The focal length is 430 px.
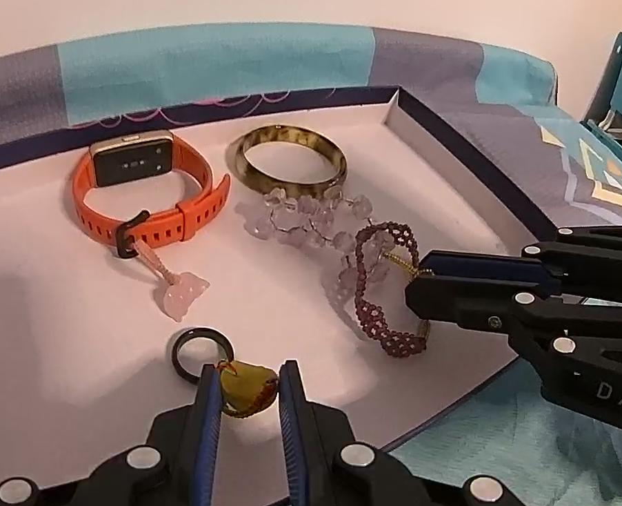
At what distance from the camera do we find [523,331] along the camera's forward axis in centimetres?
12.5

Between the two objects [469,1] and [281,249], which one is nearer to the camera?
[281,249]

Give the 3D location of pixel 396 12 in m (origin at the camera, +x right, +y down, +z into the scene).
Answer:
(0.087, -0.223, 0.347)

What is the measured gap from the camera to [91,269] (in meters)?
0.158

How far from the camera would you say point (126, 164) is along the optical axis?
0.190m

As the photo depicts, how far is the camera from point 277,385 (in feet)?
0.396

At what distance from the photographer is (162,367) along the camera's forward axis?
139 mm

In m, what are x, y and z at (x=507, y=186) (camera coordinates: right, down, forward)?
(0.117, -0.039, 0.231)

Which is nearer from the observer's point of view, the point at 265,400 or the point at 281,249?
the point at 265,400

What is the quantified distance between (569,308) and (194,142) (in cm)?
19.3

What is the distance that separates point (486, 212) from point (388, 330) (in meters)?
0.125

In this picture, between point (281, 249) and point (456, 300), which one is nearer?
point (456, 300)

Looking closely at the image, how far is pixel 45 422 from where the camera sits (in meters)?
0.113

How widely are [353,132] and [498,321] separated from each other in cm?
17.6

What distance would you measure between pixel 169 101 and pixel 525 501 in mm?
309

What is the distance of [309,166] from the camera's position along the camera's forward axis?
23.8 cm

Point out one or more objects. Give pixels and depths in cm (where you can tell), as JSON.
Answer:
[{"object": "yellow-green pendant", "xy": [245, 389], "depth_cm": 11.8}, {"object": "orange watch", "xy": [138, 203]}, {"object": "mottled bangle", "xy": [287, 157]}, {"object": "pink charm", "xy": [181, 296], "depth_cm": 15.9}, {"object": "black ring", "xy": [198, 351]}, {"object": "purple bead bracelet", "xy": [380, 292]}]

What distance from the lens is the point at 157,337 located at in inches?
5.75
